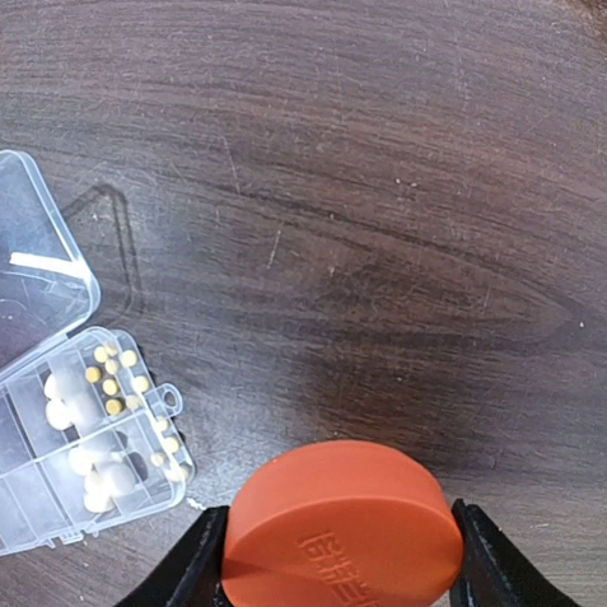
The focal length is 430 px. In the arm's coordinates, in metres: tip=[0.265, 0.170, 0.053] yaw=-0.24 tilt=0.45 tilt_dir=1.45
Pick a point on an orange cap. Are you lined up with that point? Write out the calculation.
Orange cap: pixel (342, 523)
Going straight down, the gripper lands at: (342, 529)
Offset right in the image ~ 0.002 m
Offset up in the image ~ 0.013 m
Image right, in the arm's axes = (cos(yaw), sin(yaw)) = (cos(-0.24), sin(-0.24)) = (0.971, -0.238)
Image up, in the arm's axes = (-sin(yaw), cos(yaw)) = (0.238, 0.971)
Move = offset right * image right + offset up * image up = 0.002 * (0.971, -0.238) + 0.013 * (0.238, 0.971) = (0.005, 0.012) m
New position = tip + move = (0.265, 0.170) + (0.005, 0.012) = (0.270, 0.182) m
Length of the move = sqrt(0.005**2 + 0.012**2) = 0.013 m
Lined up (within 0.02 m)? 0.013 < 0.02, so yes
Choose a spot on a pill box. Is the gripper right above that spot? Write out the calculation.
Pill box: pixel (12, 289)
Going straight down, the gripper lands at: (342, 529)
Offset right in the image ~ -0.136 m
Offset up in the image ~ 0.063 m
Image right, in the arm's axes = (cos(yaw), sin(yaw)) = (cos(-0.24), sin(-0.24)) = (0.971, -0.238)
Image up, in the arm's axes = (-sin(yaw), cos(yaw)) = (0.238, 0.971)
Move = offset right * image right + offset up * image up = -0.136 * (0.971, -0.238) + 0.063 * (0.238, 0.971) = (-0.117, 0.094) m
New position = tip + move = (0.265, 0.170) + (-0.117, 0.094) = (0.148, 0.264) m
Length of the move = sqrt((-0.117)**2 + 0.094**2) = 0.150 m
Lined up (within 0.02 m)? 0.150 >= 0.02, so no
